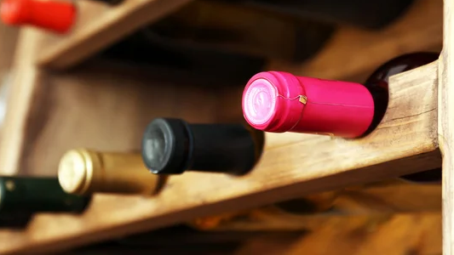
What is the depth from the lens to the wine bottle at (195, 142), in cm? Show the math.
Opposite edges: (141, 145), (263, 146)
True size across the line of sight ≈ 7.8 cm
Size in the image = √((263 - 141)² + (146 - 145)²) = 122 px
Focal length ≈ 1100 px
Distance = focal length · true size / size in the image = 1100 · 7.8 / 122 = 70.3 cm
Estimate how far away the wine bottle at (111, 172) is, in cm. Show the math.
Opposite edges: (57, 175), (164, 176)
True size across the line of sight ≈ 7.6 cm
Size in the image = √((164 - 57)² + (176 - 175)²) = 107 px
Distance = focal length · true size / size in the image = 1100 · 7.6 / 107 = 78.1 cm
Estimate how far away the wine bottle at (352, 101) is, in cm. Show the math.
Opposite edges: (247, 81), (438, 56)
True size across the line of sight ≈ 10.5 cm
Size in the image = √((438 - 247)² + (81 - 56)²) = 193 px
Distance = focal length · true size / size in the image = 1100 · 10.5 / 193 = 59.8 cm
